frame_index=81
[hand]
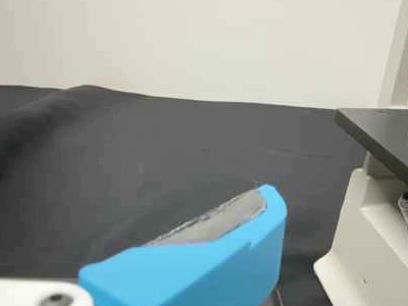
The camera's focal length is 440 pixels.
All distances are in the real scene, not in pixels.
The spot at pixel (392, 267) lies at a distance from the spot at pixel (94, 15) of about eighty-four centimetres.
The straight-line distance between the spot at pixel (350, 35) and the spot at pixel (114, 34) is fifty-two centimetres.
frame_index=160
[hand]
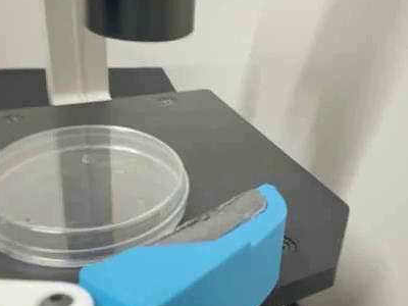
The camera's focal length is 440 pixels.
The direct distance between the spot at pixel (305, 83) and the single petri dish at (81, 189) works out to twenty-five centimetres.
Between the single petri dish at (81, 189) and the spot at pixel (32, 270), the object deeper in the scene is the single petri dish at (81, 189).
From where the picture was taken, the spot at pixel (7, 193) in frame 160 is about nineteen centimetres away.
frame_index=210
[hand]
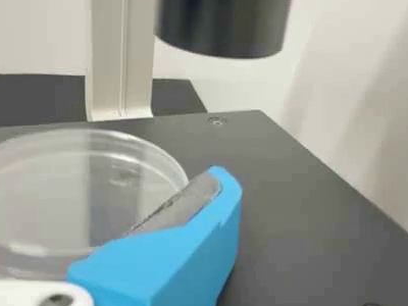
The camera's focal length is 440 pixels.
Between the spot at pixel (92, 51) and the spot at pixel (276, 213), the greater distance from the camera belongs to the spot at pixel (92, 51).
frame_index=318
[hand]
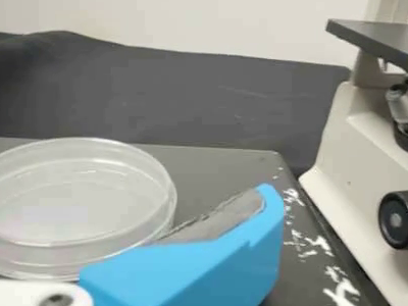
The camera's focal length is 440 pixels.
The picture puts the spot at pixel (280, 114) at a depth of seventy-two centimetres.
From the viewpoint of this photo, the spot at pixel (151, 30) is one hundred three centimetres away.
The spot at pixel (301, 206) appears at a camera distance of twenty-three centimetres.
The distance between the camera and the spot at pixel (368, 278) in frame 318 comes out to thirty-seven centimetres.
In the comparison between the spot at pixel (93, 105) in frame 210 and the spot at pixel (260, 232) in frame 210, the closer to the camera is the spot at pixel (260, 232) in frame 210.
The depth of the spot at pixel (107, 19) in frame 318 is one hundred three centimetres.
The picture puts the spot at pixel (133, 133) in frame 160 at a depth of twenty-four centimetres.
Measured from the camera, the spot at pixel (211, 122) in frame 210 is twenty-four centimetres away.
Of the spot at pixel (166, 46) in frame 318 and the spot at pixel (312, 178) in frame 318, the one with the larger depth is the spot at pixel (166, 46) in frame 318.
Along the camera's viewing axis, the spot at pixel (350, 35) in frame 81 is ninety-five centimetres out.
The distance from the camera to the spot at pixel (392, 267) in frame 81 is thirty-six centimetres.
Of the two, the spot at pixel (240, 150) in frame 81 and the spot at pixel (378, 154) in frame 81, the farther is the spot at pixel (240, 150) in frame 81.
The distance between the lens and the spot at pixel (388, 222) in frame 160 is thirty-one centimetres.
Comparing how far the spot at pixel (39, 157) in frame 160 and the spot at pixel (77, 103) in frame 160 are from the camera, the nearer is the spot at pixel (39, 157) in frame 160.
